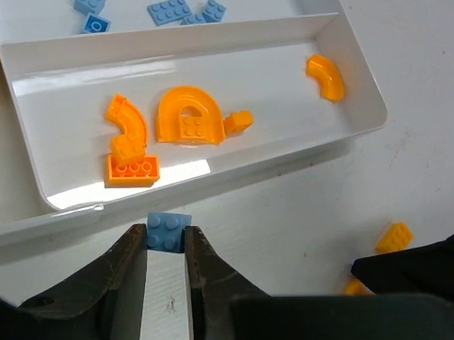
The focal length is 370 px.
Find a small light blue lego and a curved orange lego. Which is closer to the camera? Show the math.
Small light blue lego: at (166, 226), depth ≈ 15.0 cm
Curved orange lego: at (322, 70), depth ≈ 31.1 cm
Compare the depths: 15.0 < 31.1
Answer: small light blue lego
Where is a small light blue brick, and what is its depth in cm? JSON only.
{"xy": [90, 0], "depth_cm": 24.7}
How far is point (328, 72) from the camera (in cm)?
31.1
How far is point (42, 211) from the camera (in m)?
0.217
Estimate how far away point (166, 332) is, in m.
0.228
